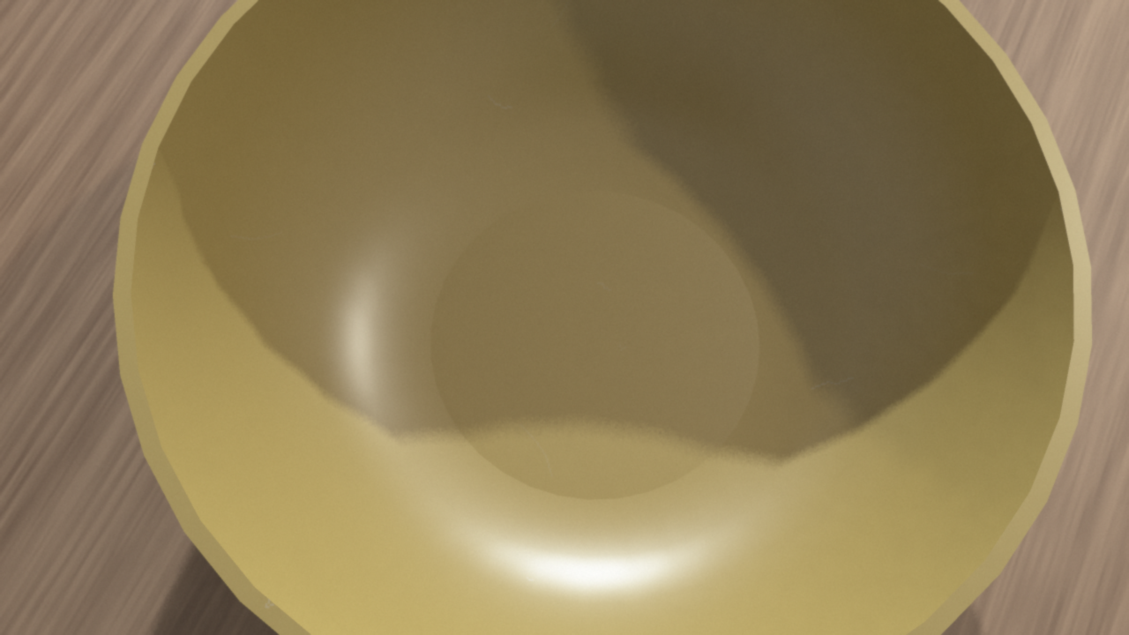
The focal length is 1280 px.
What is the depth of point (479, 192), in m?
0.276
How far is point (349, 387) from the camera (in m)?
0.255
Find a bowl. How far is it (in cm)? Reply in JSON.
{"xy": [602, 314], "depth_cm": 26.7}
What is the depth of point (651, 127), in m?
0.278
